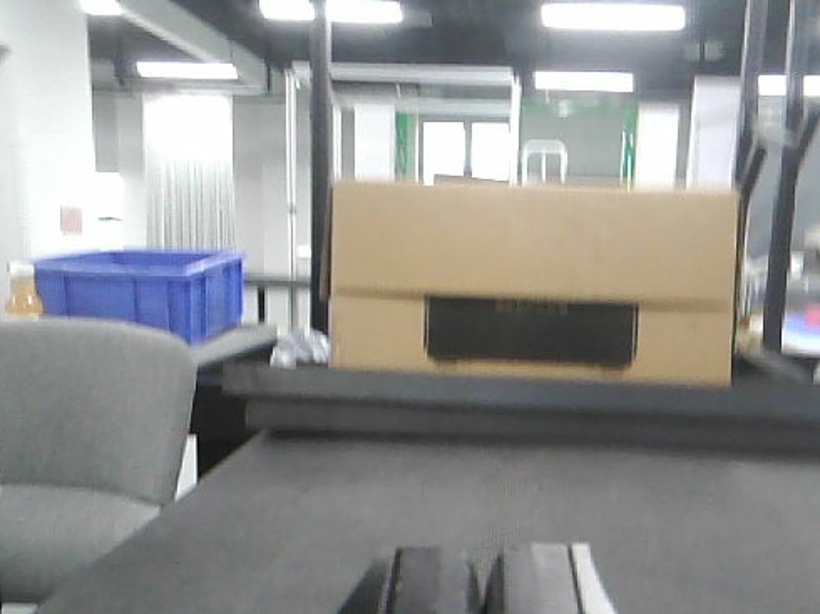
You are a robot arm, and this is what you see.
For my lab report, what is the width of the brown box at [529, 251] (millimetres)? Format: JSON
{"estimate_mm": 217}

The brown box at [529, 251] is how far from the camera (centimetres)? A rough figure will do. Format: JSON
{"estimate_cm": 94}

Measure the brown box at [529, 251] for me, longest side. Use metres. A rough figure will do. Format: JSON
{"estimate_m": 0.46}

